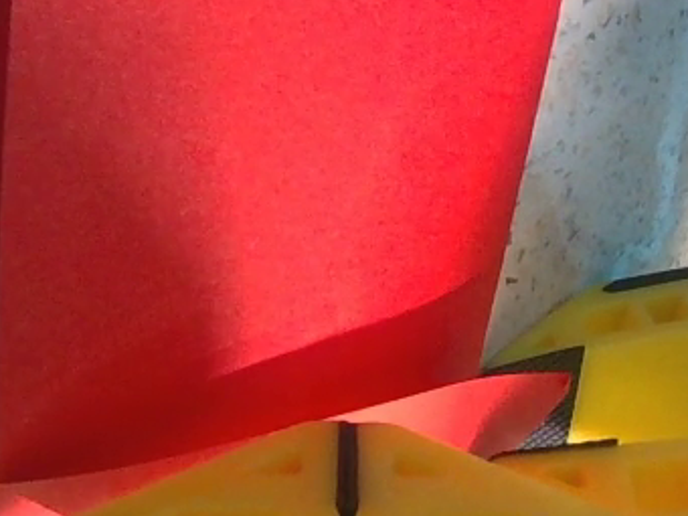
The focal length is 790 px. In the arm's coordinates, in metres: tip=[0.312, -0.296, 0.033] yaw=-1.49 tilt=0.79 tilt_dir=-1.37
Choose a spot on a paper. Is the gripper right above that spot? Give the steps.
Paper: at (278, 51)
Where the gripper would land: (236, 378)
Gap right in the picture: about 0.010 m
Gap up in the picture: about 0.043 m
Picture right, in the arm's axes = (cos(yaw), sin(yaw)) = (cos(-1.49), sin(-1.49)) = (0.081, -0.997)
Picture up, in the arm's axes = (-sin(yaw), cos(yaw)) = (0.997, 0.081)
Move = gap right * picture right + gap up * picture up = 0.010 * (0.081, -0.997) + 0.043 * (0.997, 0.081) = (0.044, -0.006) m
Target = tip + move = (0.312, -0.296) + (0.044, -0.006) = (0.356, -0.302) m
Distance to move = sqrt(0.044^2 + (-0.006)^2) = 0.044 m
Lined up (within 0.02 m)? 0.044 >= 0.02, so no
